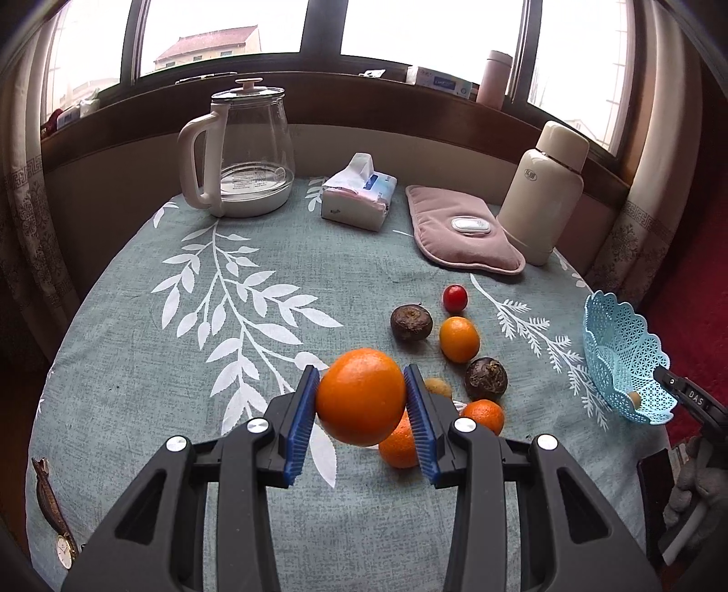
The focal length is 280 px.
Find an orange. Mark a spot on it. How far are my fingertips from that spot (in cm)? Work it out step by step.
Where the fingertips would meet: at (360, 374), depth ≈ 13.1 cm
Orange: at (360, 395), depth ≈ 9.4 cm
Forward = object depth - fingertip depth = 9.4 - 13.1 = -3.7 cm
Right of the fingertips ≈ 0.0 cm
Down from the fingertips ≈ -0.2 cm
Straight-line distance = √(forward² + right² + down²) = √((-3.7)² + 0.0² + (-0.2)²) = 3.7 cm
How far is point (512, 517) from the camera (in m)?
0.142
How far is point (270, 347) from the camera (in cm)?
23.3
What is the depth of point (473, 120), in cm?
48.7
